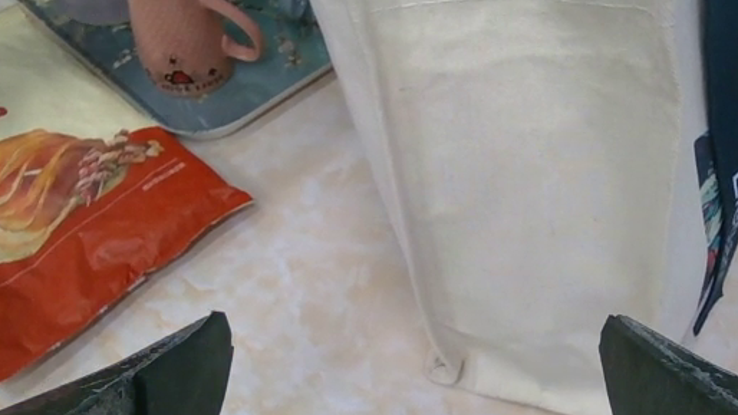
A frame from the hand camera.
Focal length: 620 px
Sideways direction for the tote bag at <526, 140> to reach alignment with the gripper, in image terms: left.
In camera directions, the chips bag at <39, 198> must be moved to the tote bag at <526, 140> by 30.4 cm to the right, 1.6 cm up and 13.5 cm back.
